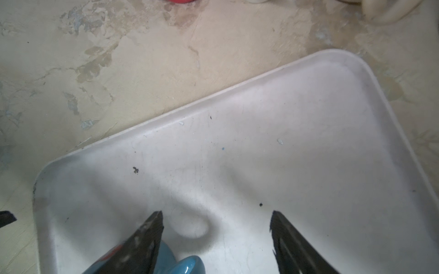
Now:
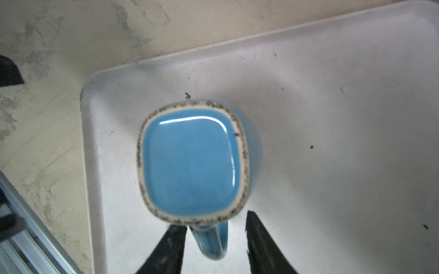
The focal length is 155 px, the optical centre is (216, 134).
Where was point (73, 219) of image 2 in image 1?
out of view
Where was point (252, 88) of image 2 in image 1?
[194, 153]
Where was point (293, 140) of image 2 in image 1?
[241, 200]
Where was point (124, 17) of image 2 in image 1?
[74, 104]
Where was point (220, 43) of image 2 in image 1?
[156, 118]
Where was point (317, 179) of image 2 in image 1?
hidden
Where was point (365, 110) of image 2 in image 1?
[305, 158]
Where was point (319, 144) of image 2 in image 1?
[268, 199]
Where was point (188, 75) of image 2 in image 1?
[134, 150]
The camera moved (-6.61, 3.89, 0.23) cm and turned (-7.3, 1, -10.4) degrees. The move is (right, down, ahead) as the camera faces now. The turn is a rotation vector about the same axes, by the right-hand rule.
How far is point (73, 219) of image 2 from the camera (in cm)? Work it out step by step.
Match in image 1: out of view, so can't triangulate
Depth by eye ≈ 19.2 cm
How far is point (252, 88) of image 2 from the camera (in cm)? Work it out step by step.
Match in image 1: (194, 153)
Lens distortion: small
Corrected for the turn = (194, 153) rotated by (7.3, -1, 10.4) degrees = (190, 129)
Parallax in x = 190 - 252 = -62 px
Pixels from centre = 190 - 216 = -26 px
Depth = (focal length · move right - pixels from centre · move ahead) / parallax = (155 · (-6.61) - (-26) · 0.23) / (-62) = (-1024.55 - (-5.98)) / (-62) = -1018.57 / (-62) = 16.4 cm
